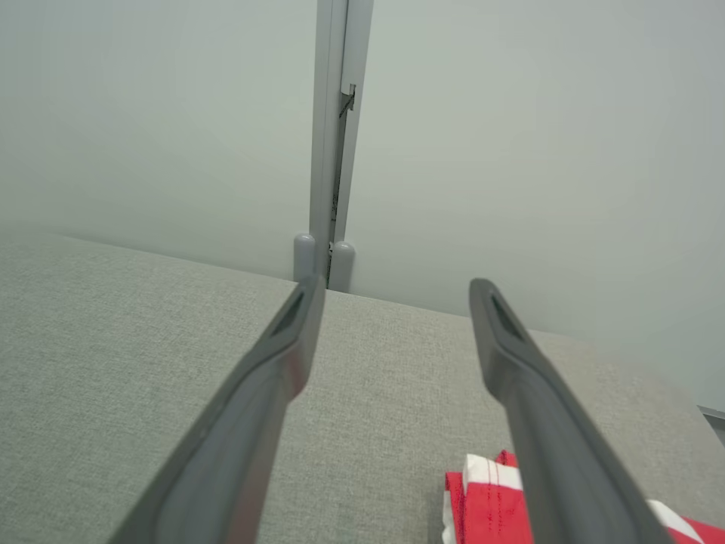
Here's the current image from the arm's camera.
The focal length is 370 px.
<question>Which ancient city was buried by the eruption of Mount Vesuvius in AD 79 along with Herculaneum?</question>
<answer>Pompeii</answer>
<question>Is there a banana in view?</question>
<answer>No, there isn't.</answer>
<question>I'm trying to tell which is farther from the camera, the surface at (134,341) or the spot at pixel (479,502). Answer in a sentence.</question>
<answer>That would be the surface at (134,341).</answer>
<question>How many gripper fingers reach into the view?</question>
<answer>Two gripper fingers reach into the view.</answer>
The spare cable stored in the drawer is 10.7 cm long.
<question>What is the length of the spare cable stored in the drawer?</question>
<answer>The spare cable is 10.7 cm long.</answer>
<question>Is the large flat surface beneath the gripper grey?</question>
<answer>Yes, the flat surface is grey.</answer>
